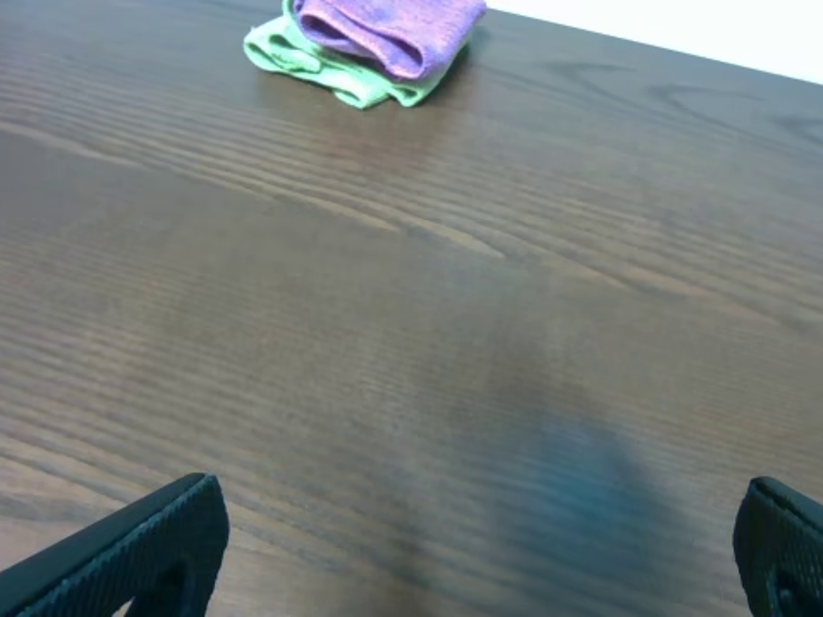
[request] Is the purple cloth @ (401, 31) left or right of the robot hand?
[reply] Left.
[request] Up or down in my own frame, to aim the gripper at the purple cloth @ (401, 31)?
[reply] Up.
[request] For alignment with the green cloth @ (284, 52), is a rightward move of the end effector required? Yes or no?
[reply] No.
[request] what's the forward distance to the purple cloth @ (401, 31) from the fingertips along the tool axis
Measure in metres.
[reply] 0.34 m.
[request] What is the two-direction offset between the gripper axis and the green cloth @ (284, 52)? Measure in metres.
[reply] 0.14 m to the left, then 0.06 m up.
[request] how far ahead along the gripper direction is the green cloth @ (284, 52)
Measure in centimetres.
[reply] 36 cm.
